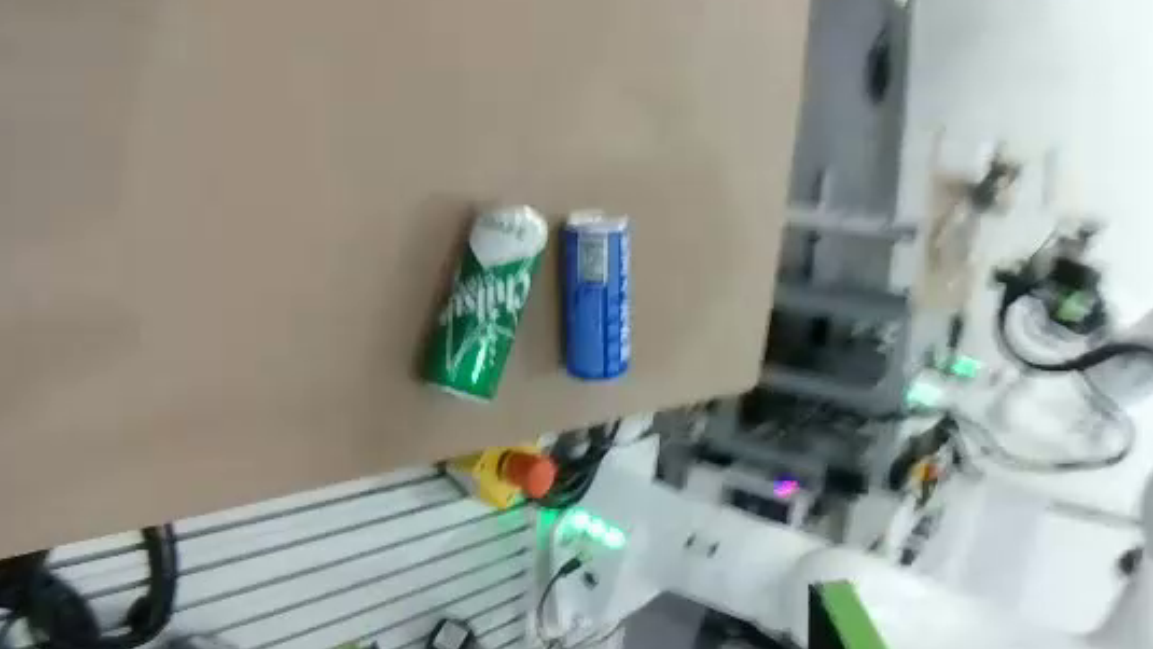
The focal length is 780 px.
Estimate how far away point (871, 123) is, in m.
3.707
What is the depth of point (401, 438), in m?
0.535
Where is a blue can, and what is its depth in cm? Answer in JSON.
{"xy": [593, 238], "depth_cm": 59.4}
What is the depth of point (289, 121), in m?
0.407
